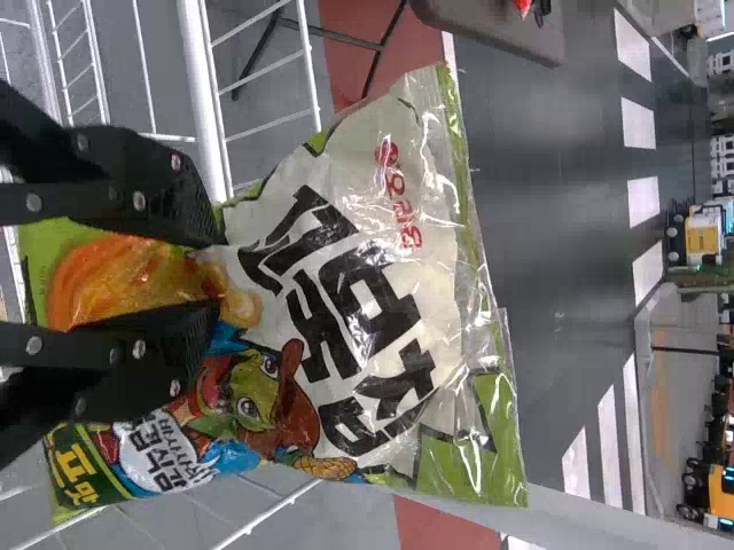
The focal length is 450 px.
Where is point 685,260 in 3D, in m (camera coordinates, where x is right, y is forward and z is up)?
(4.535, 6.485, 0.170)

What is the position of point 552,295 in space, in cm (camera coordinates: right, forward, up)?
(133.7, 334.9, -16.9)

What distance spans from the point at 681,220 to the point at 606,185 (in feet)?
9.950

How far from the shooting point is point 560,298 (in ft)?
11.357

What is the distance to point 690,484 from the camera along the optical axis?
20.657 ft

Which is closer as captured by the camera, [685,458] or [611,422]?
[611,422]

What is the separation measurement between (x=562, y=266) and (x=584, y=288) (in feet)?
1.760

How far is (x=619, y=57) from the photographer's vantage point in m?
4.983

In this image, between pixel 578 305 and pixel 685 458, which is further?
pixel 685 458

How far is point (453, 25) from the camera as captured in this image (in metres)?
0.867

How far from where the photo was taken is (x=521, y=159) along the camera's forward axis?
302.3 centimetres

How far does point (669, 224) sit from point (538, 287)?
4.698 metres

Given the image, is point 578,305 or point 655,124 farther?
point 655,124

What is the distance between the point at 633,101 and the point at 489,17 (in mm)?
5497

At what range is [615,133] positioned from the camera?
185.87 inches

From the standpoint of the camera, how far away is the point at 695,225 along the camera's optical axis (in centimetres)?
635.5

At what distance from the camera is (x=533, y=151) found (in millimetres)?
3191

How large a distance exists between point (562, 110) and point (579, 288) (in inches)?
58.02

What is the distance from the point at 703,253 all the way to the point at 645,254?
161.2cm

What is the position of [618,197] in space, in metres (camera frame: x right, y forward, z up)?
(2.608, 4.749, 0.793)

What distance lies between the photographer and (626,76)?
16.911ft
